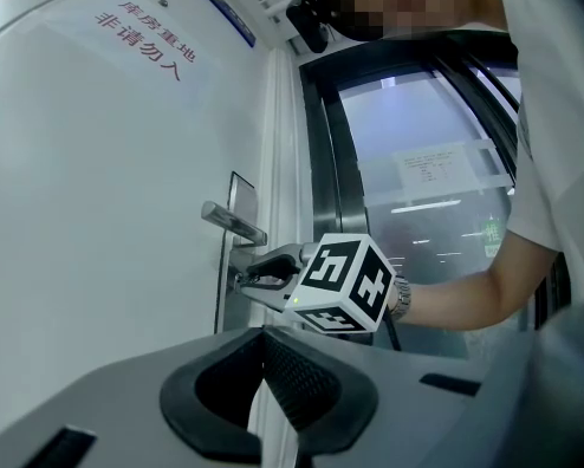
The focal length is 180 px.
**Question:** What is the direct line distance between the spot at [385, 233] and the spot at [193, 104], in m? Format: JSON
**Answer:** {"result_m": 0.705}

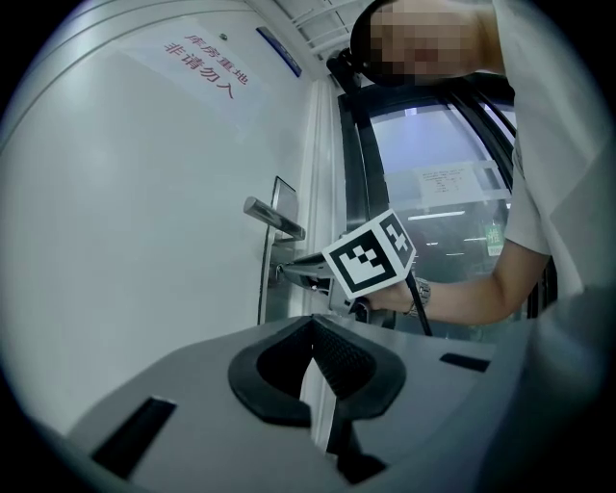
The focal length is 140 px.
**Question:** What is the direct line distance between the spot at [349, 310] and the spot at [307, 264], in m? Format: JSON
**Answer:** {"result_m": 0.115}

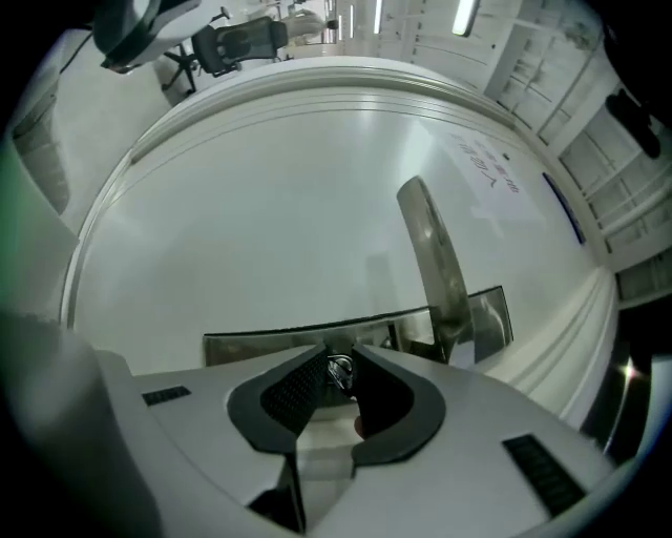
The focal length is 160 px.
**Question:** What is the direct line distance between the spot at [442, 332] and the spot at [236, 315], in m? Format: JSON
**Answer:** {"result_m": 0.164}

